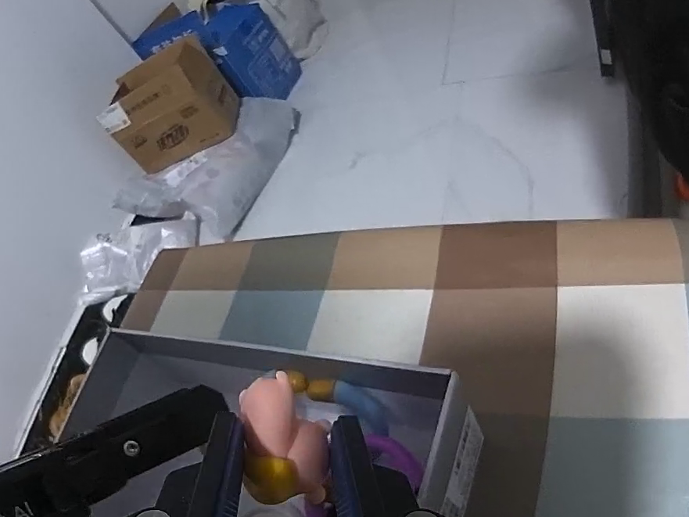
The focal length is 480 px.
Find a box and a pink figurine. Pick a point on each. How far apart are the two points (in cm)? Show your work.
Box: pixel (173, 105), depth ≈ 98.1 cm
Pink figurine: pixel (285, 446), depth ≈ 11.3 cm
Offset in the image plane ≈ 53.9 cm
Depth offset = 98.1 - 11.3 = 86.8 cm
Total distance = √(offset in the image plane² + depth offset²) = √(53.9² + 86.8²) = 102.2 cm
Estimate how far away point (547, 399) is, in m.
0.176
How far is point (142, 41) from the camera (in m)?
1.133
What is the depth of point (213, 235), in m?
1.089
